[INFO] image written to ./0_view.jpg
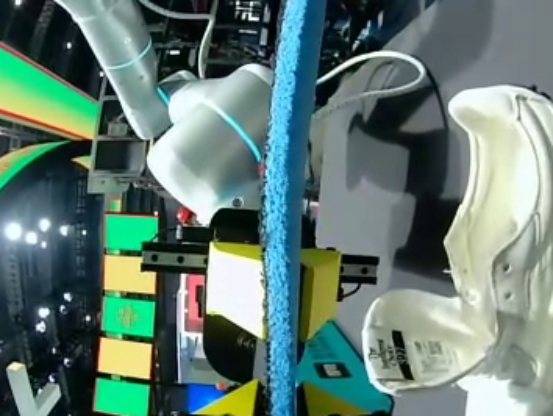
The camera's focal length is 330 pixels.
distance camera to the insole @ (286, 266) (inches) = 2.5
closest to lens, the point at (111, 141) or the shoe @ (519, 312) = shoe @ (519, 312)
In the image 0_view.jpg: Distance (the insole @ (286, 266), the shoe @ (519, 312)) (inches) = 6.4
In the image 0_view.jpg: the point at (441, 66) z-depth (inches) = 15.3
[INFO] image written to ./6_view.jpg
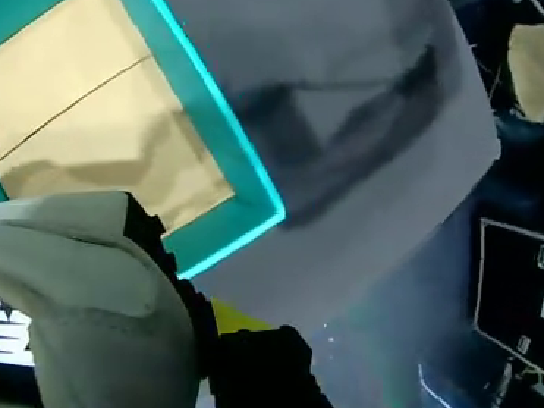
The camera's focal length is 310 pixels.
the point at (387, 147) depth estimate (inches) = 19.3
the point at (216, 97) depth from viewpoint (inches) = 9.7
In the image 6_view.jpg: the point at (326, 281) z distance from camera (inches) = 19.4
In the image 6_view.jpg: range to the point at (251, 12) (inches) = 14.8
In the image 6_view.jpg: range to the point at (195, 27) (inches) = 13.9
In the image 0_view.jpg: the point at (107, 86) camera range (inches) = 85.7
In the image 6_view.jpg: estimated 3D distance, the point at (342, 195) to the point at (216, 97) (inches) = 11.2
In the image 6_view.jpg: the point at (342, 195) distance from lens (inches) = 18.6
